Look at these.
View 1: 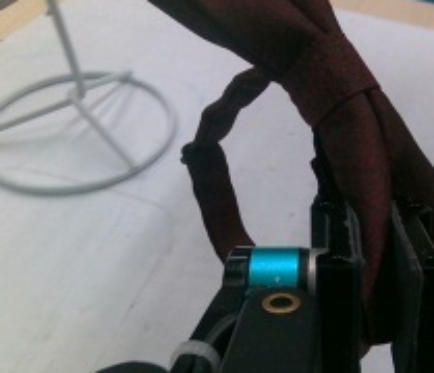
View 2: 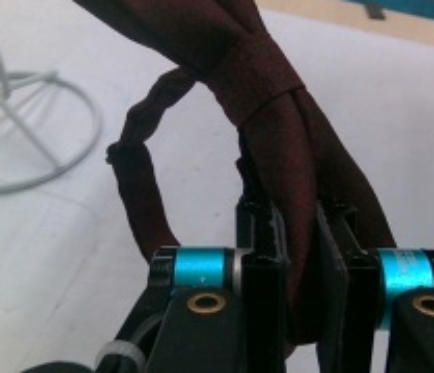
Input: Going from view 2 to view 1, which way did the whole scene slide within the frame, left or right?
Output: right
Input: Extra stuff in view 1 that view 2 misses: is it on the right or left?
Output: left
